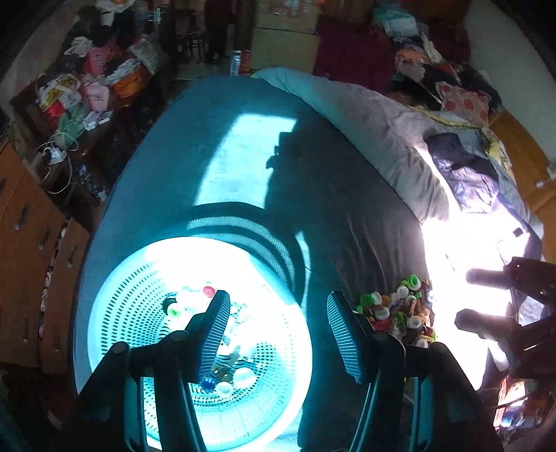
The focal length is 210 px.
what is distance of the spot at pixel (367,154) to the camera
I need it in mm. Format: JSON -> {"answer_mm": 682}
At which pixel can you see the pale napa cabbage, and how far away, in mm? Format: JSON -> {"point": null, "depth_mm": null}
How far is the basket at (115,313) from where the picture was taken in mm? Format: JSON -> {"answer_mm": 276}
